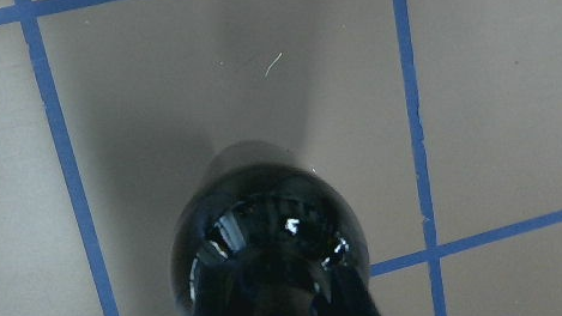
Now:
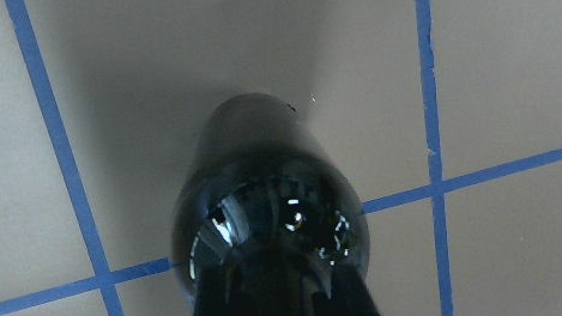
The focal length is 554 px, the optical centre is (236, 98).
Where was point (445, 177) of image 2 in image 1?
[439, 243]
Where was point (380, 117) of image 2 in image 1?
[376, 187]
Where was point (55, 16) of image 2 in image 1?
[82, 98]
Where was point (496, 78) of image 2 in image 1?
[482, 149]
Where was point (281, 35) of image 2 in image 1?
[283, 112]
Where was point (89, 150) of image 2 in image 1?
[108, 219]
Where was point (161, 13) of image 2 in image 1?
[175, 94]
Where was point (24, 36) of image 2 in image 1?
[53, 116]
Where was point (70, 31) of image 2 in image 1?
[94, 111]
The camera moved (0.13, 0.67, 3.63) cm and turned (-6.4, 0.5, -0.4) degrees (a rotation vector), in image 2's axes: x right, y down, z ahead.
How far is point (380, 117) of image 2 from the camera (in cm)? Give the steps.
Match in image 1: (376, 187)
Lens distortion: small
Without the rotation = (376, 187) rotated by (6.4, -0.5, 0.4) degrees = (369, 125)
Disparity in x = 369 - 380 = -11 px
Pixels from centre = 369 - 236 = 133 px
Depth = (focal length * move right - pixels from centre * move ahead) / disparity = (554 * 0.13 - 133 * 3.63) / (-11) = (72.02 - 482.79) / (-11) = -410.77 / (-11) = 37.3 cm
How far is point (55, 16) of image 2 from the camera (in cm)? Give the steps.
Match in image 1: (82, 98)
Lens distortion: small
Without the rotation = (82, 98) rotated by (6.4, -0.5, 0.4) degrees = (76, 35)
Disparity in x = 76 - 55 = 21 px
Pixels from centre = 76 - 236 = -160 px
Depth = (focal length * move right - pixels from centre * move ahead) / disparity = (554 * 0.13 - (-160) * 3.63) / 21 = (72.02 - (-580.8)) / 21 = 652.82 / 21 = 31.1 cm
